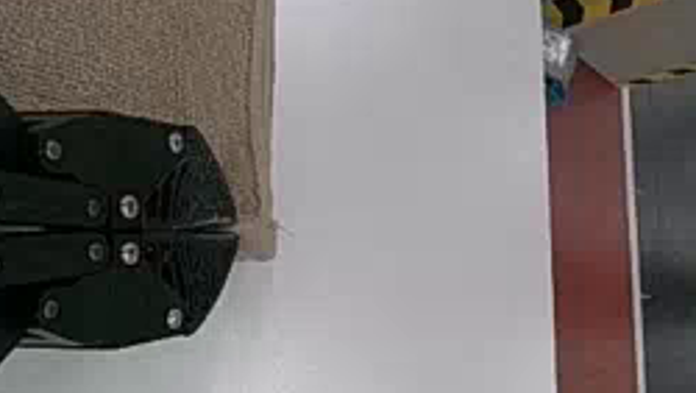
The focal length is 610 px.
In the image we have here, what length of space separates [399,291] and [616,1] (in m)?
2.113

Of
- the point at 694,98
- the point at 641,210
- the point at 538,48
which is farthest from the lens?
the point at 694,98

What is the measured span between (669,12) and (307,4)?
2.218 metres

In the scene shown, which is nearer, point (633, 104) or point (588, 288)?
point (588, 288)

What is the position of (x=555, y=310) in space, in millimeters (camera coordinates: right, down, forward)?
(754, 414, 2100)

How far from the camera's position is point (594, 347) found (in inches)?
90.51

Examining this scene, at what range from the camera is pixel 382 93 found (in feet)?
1.043

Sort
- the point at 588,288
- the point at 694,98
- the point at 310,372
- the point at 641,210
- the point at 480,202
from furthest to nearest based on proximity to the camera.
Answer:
1. the point at 694,98
2. the point at 641,210
3. the point at 588,288
4. the point at 480,202
5. the point at 310,372

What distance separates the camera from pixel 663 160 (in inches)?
127.93

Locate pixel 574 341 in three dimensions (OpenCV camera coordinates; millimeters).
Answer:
(864, 552, 2185)

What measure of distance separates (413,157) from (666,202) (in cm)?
335.7

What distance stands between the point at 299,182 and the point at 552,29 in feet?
6.663

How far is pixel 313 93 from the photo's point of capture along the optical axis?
285mm

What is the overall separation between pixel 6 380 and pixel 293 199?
0.123 m

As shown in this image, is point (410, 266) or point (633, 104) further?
point (633, 104)

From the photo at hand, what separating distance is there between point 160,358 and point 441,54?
23.0 centimetres

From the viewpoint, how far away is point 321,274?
27.3 cm

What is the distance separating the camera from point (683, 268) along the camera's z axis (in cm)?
326.4

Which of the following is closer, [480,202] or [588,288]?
[480,202]

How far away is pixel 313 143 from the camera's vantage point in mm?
282

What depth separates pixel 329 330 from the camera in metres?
0.272

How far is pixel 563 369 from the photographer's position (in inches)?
82.48

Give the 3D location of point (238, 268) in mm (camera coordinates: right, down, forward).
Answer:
(-42, 29, 246)
